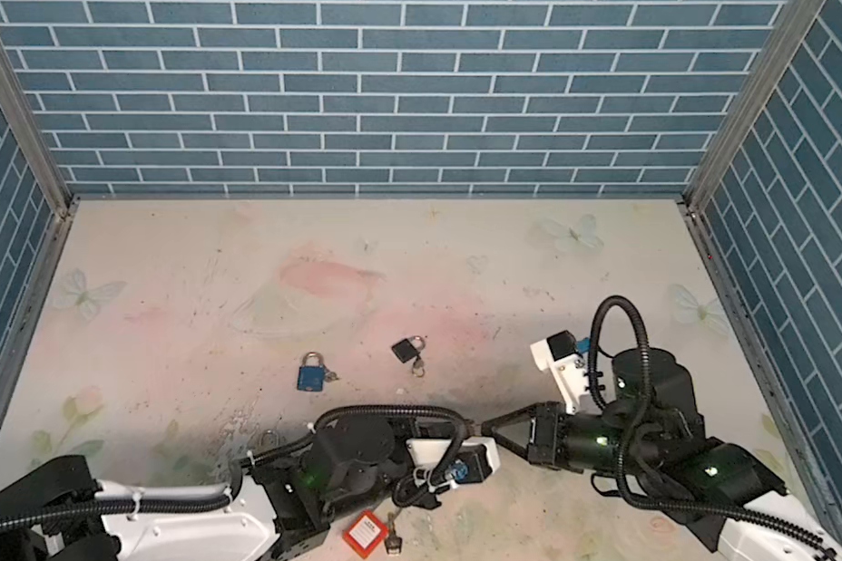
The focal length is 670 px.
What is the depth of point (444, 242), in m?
1.174
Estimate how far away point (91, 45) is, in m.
1.026
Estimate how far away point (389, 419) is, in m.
0.728
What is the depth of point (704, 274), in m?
1.144
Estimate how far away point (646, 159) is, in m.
1.215
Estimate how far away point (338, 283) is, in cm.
111.7
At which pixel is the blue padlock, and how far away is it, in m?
(310, 375), 0.992 m
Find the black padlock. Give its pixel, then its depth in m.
(406, 350), 1.023 m
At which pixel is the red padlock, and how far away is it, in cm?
(366, 534), 83.9 cm
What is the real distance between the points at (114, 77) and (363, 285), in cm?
52.4
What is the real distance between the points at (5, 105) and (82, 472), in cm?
81.9
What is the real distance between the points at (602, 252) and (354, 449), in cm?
73.4
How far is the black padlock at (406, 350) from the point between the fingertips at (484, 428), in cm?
27.4
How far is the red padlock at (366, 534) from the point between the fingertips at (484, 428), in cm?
21.6
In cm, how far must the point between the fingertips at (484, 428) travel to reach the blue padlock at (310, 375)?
31.3
